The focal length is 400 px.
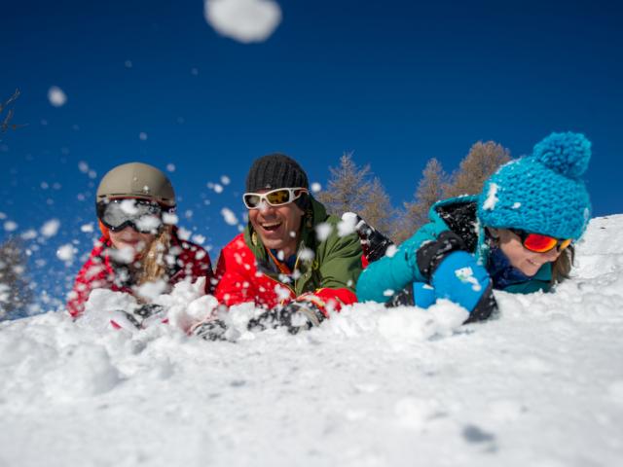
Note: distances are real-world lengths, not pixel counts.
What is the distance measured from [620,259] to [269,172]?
235 inches

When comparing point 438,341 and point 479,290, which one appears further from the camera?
point 479,290

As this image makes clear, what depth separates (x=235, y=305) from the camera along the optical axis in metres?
2.72

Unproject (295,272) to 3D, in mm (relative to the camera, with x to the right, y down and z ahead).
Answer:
(-136, 335, 3393)

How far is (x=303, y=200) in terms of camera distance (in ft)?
11.1

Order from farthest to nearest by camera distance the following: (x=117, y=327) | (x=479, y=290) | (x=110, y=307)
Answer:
(x=110, y=307)
(x=117, y=327)
(x=479, y=290)

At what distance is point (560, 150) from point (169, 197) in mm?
2964

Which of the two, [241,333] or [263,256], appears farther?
[263,256]

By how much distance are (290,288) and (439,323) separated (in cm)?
200

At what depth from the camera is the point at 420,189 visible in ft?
75.1

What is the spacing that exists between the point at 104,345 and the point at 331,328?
971 mm

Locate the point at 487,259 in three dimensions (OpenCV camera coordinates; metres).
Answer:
(1.17, 0.17, 2.67)

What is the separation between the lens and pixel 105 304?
2.97m

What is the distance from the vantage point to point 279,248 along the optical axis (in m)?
3.34

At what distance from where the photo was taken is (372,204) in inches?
784

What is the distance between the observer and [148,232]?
3.36m

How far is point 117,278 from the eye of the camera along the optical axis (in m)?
3.45

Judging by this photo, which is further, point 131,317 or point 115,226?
point 115,226

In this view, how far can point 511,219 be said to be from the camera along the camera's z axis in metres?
2.37

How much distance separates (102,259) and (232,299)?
130cm

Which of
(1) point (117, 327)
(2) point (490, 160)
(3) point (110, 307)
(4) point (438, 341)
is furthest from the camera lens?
(2) point (490, 160)

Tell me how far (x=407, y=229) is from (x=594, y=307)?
2032cm

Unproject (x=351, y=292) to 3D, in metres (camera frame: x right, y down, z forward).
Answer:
(0.29, 0.43, 2.89)
